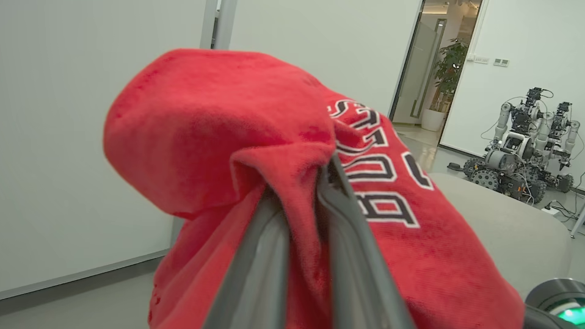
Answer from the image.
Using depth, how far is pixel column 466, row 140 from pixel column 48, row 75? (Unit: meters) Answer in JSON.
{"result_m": 4.120}
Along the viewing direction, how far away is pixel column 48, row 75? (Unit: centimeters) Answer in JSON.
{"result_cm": 55.0}
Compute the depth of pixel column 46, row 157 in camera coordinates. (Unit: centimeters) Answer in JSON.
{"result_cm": 60.2}
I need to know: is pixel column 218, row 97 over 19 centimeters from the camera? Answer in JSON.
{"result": false}
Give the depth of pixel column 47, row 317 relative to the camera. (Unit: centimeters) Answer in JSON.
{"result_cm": 69.1}
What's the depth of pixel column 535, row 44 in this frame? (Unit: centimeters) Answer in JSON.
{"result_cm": 308.1}
